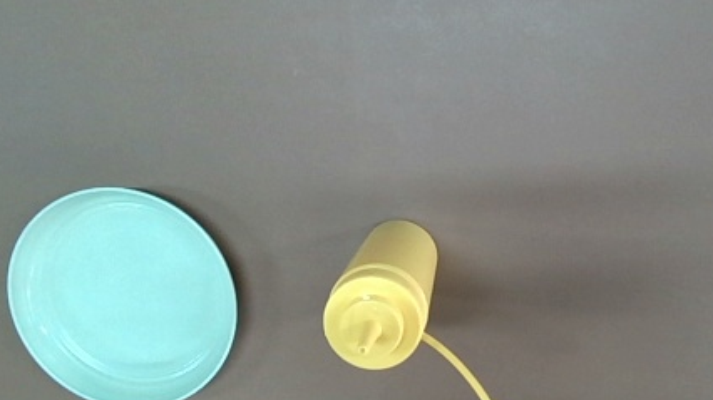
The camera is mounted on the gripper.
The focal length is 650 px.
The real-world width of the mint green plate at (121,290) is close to 19.8 cm.
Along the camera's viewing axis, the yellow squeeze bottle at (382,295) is 39.1 cm out.
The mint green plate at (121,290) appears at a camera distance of 56.5 cm.
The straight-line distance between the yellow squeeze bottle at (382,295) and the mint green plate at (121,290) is 30.3 cm.
